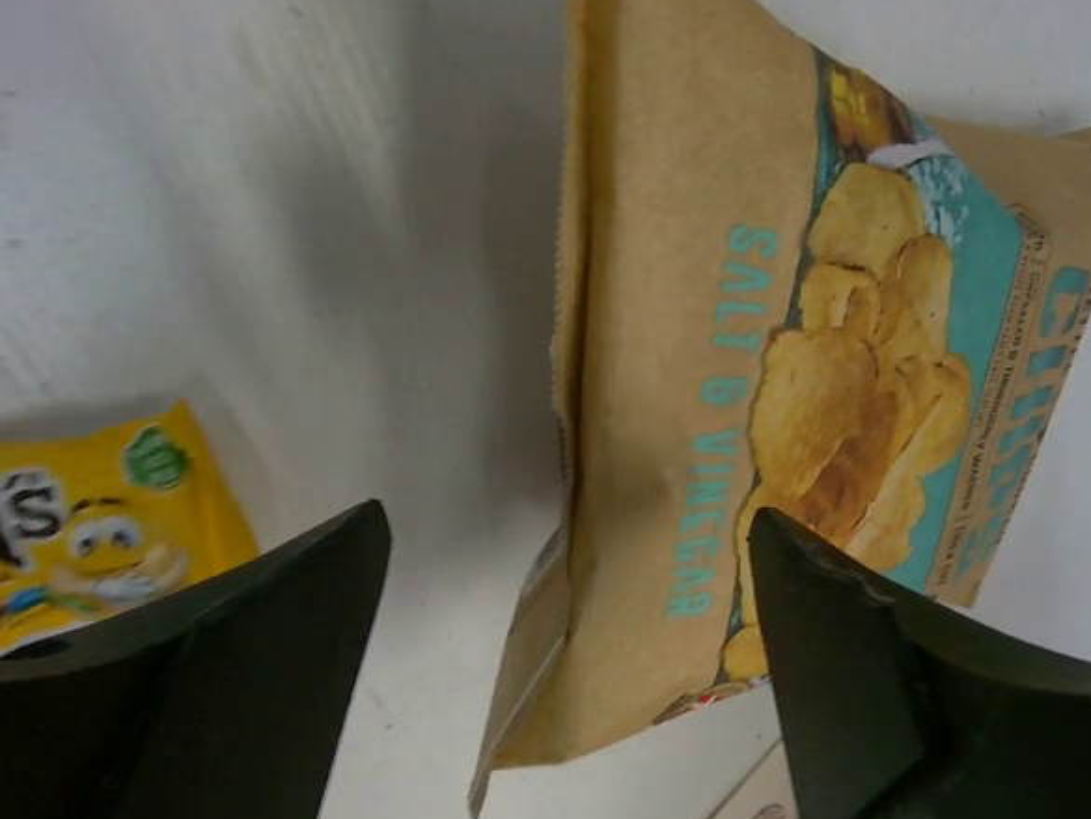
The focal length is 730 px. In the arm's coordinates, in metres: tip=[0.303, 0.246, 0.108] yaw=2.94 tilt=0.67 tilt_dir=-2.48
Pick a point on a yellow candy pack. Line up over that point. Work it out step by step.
Yellow candy pack: at (122, 515)
Going straight down, the gripper lands at: (444, 393)
Offset right in the image ≈ -0.085 m
Offset up in the image ≈ -0.009 m
Image right, in the arm's axes = (cos(yaw), sin(yaw)) = (cos(2.94), sin(2.94)) = (-0.980, 0.200)
Image up, in the arm's axes = (-sin(yaw), cos(yaw)) = (-0.200, -0.980)
Move = offset right × image right + offset up × image up = -0.085 × (-0.980, 0.200) + (-0.009) × (-0.200, -0.980) = (0.085, -0.008) m
Goal = tip + move = (0.303, 0.246) + (0.085, -0.008) = (0.388, 0.238) m
Length of the move = √(0.085² + (-0.008)²) = 0.085 m
Lined up before the move (within 0.02 m)? 0.085 ≥ 0.02, so no
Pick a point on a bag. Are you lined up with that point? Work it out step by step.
Bag: at (827, 288)
Going straight down, the gripper lands at: (444, 393)
Offset right in the image ≈ 0.066 m
Offset up in the image ≈ 0.041 m
Image right, in the arm's axes = (cos(yaw), sin(yaw)) = (cos(2.94), sin(2.94)) = (-0.980, 0.200)
Image up, in the arm's axes = (-sin(yaw), cos(yaw)) = (-0.200, -0.980)
Move = offset right × image right + offset up × image up = 0.066 × (-0.980, 0.200) + 0.041 × (-0.200, -0.980) = (-0.073, -0.027) m
Goal = tip + move = (0.303, 0.246) + (-0.073, -0.027) = (0.230, 0.219) m
Length of the move = √((-0.073)² + (-0.027)²) = 0.078 m
Lined up (within 0.02 m)? 0.078 ≥ 0.02, so no
